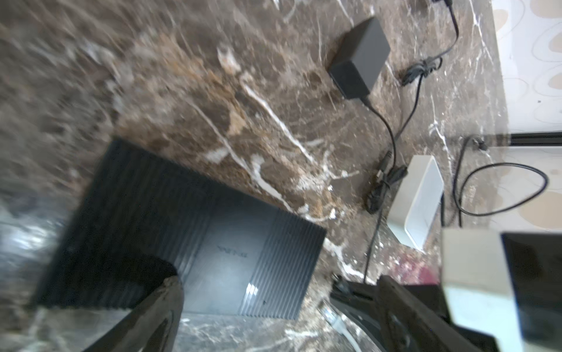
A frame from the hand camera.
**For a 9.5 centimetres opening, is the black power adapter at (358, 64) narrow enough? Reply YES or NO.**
YES

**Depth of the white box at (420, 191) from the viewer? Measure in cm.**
Roughly 24.6 centimetres from the viewpoint.

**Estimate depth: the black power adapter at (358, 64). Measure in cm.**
It's 15.2 centimetres away.

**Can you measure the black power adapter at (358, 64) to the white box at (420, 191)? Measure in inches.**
Estimated: 7.1 inches.

